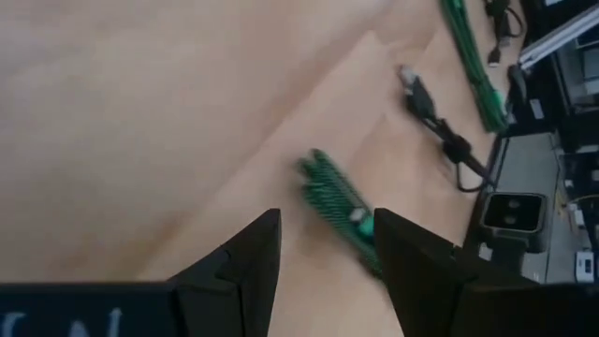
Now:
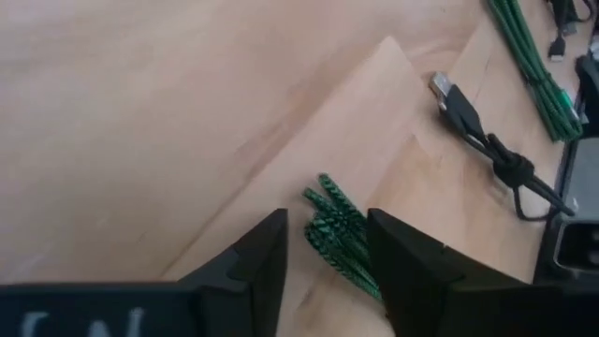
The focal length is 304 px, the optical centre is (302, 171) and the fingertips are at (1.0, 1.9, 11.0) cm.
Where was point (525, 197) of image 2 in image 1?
[464, 172]
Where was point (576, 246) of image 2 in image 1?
[496, 211]
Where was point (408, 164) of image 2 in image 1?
[378, 139]
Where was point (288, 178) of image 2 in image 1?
[284, 151]
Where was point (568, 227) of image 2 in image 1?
[493, 197]
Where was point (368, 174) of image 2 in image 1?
[348, 145]
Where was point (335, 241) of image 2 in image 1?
[327, 198]
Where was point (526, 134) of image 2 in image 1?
[468, 124]
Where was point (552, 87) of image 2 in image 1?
[488, 87]
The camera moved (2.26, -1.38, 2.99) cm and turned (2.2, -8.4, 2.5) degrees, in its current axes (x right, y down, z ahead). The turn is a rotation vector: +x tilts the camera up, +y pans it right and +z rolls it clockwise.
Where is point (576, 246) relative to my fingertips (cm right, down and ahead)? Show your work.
Match in image 1: (496, 211)
Lens distortion: small
With the camera's turn undone = (496, 211) rotated by (-2.2, 8.4, -2.5) degrees = (569, 218)
Disparity in y = 218 − 246 = -28 px
Pixels from centre = 218 − 171 = 47 px
Depth = (focal length × move down − pixels from centre × move ahead) ÷ disparity = (304 × (-1.38) − 47 × 2.99) ÷ (-28) = (-419.52 − 140.53) ÷ (-28) = -560.05 ÷ (-28) = 20.0 cm
Right of the camera ≈ 18.3 cm
Down from the camera ≈ 5.0 cm
From the fingertips = (right, down, depth) − fingertips = (18.3, 5.0, 20.0) − (1.0, 1.9, 11.0) = (17.3, 3.1, 9.0) cm
Between the fingers? no
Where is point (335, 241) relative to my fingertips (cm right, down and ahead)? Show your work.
Match in image 1: (327, 198)
Lens distortion: small
With the camera's turn undone = (327, 198) rotated by (-2.2, 8.4, -2.5) degrees = (374, 208)
Disparity in x = 374 − 335 = 39 px
Pixels from centre = 374 − 302 = 72 px
Depth = (focal length × move right − pixels from centre × move ahead) ÷ disparity = (304 × 2.26 − 72 × 2.99) ÷ 39 = (687.04 − 215.28) ÷ 39 = 471.76 ÷ 39 = 12.1 cm
Right of the camera = (x − centre x) × depth ÷ focal length = (335 − 302) × 12.1 ÷ 304 = 1.3 cm
Down from the camera = (y − centre y) × depth ÷ focal length = (241 − 171) × 12.1 ÷ 304 = 2.8 cm
From the fingertips = (right, down, depth) − fingertips = (1.3, 2.8, 12.1) − (1.0, 1.9, 11.0) = (0.3, 0.9, 1.1) cm
Between the fingers? maybe
